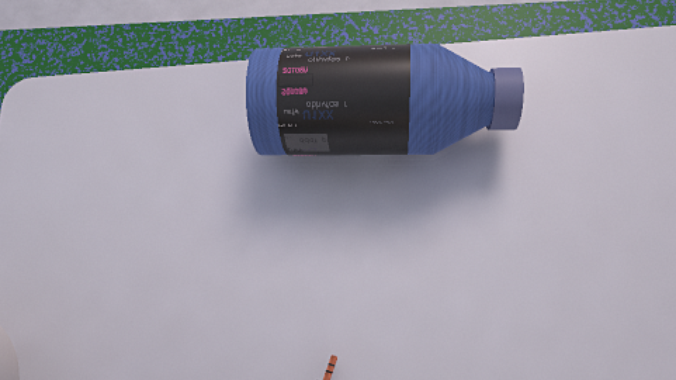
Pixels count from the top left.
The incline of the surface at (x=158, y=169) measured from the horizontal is 0 degrees.
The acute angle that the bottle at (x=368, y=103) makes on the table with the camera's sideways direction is 3 degrees.
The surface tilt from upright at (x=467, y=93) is 54 degrees.
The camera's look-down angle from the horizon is 68 degrees.
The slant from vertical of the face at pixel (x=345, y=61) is 76 degrees.
